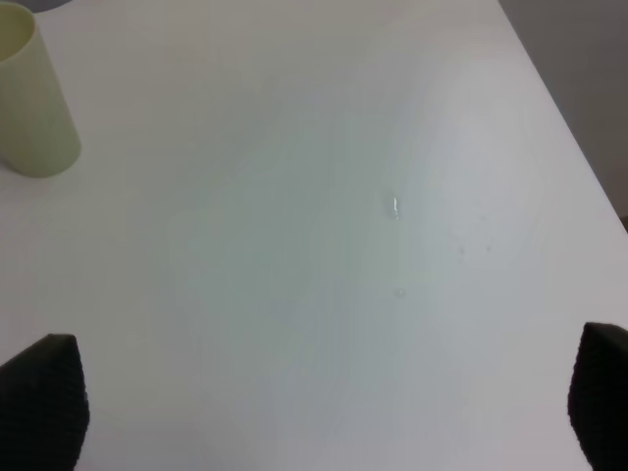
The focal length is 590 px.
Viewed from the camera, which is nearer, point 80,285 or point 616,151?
point 80,285

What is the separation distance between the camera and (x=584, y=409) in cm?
11.8

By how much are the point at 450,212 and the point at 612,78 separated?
0.54m

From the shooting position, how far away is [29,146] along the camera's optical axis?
0.43 m

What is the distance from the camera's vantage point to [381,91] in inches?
20.85

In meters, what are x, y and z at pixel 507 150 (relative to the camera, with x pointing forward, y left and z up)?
(0.483, -0.159, 0.072)

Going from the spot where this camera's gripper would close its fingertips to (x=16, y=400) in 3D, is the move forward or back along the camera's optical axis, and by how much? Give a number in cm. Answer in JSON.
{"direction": "back", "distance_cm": 2.6}

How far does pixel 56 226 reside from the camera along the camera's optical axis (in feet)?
1.43

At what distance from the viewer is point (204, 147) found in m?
0.49

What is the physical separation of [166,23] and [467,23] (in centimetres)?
30.0

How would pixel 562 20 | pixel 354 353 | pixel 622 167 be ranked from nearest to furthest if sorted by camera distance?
pixel 354 353 < pixel 562 20 < pixel 622 167

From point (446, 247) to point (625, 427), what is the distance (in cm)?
32.3

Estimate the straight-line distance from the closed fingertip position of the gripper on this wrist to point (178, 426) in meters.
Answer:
0.25

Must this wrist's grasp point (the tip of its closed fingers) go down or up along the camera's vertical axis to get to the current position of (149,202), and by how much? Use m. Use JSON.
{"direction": "up", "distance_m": 0.058}

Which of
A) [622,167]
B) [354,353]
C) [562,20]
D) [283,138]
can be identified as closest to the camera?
[354,353]

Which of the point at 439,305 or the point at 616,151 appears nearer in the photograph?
the point at 439,305

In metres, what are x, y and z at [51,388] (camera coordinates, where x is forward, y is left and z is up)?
(0.105, 0.046, -0.026)

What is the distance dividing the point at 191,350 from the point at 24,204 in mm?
184

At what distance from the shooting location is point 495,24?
593mm

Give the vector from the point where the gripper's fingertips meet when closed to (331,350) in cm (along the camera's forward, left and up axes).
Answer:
(25.4, -0.8, -4.0)

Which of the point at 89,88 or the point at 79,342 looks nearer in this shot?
the point at 79,342

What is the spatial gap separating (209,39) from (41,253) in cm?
27.3

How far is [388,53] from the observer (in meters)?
0.56

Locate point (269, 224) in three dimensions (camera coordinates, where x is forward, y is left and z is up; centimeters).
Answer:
(43.6, 3.1, 1.1)

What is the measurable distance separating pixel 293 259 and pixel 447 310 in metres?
0.11

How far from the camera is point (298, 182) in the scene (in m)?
0.46

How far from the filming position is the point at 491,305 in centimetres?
39.4
